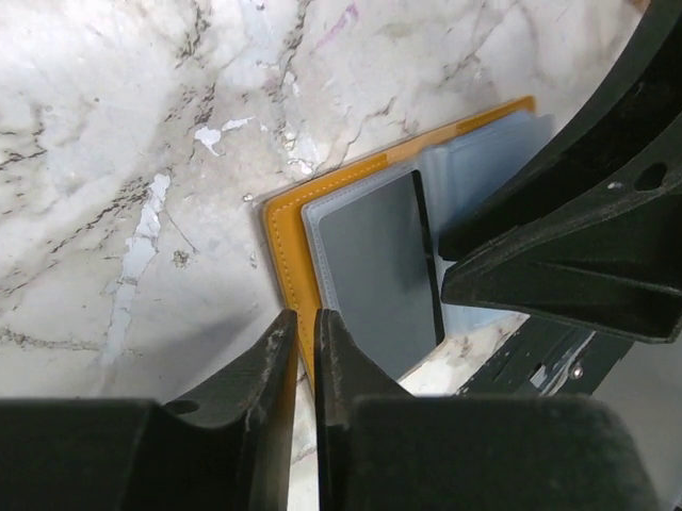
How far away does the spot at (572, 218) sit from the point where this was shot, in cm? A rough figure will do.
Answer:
Roughly 15 centimetres.
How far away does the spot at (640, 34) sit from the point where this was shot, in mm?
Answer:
156 millimetres, roughly.
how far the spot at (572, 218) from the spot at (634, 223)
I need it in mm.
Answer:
Close to 21 millimetres.
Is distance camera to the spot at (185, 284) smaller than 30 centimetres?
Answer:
yes
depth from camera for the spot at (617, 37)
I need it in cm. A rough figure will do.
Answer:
The camera is 28 centimetres from the spot at (617, 37).
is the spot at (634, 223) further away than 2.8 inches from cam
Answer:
yes
